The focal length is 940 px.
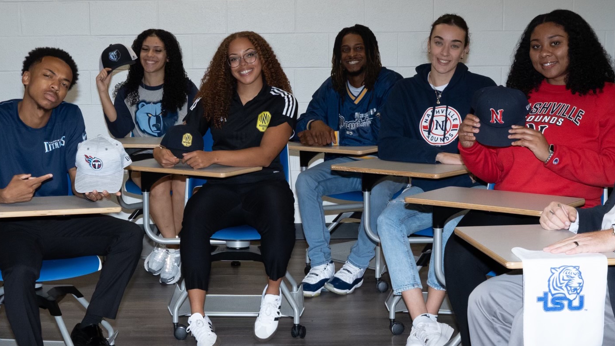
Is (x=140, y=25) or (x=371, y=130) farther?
(x=140, y=25)

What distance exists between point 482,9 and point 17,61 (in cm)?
301

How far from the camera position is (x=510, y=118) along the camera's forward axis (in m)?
3.24

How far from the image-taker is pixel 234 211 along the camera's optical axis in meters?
3.97

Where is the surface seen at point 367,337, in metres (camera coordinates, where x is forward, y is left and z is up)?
(4.02, -0.25, -0.70)

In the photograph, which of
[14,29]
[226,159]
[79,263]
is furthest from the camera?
[14,29]

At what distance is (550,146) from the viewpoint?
3.42 meters

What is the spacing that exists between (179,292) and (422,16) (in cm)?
288

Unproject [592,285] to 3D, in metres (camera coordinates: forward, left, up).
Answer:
(2.31, -0.67, -0.27)

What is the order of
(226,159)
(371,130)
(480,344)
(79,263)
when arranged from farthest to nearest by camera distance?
1. (371,130)
2. (226,159)
3. (79,263)
4. (480,344)

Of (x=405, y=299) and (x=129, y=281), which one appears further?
(x=129, y=281)

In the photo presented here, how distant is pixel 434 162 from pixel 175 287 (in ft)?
5.06

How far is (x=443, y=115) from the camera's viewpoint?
14.1 feet

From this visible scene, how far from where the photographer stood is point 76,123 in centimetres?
364

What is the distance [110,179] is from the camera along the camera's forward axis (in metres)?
3.34

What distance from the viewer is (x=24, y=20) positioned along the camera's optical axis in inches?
235

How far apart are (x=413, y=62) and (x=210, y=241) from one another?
2.45m

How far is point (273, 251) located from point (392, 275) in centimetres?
50

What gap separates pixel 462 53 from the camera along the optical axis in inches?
173

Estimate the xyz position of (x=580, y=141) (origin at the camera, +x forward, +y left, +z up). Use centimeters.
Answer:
(347, -96, 11)

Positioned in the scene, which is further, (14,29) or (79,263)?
(14,29)

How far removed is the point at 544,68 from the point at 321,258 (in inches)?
63.0

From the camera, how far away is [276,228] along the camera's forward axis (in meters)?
3.93
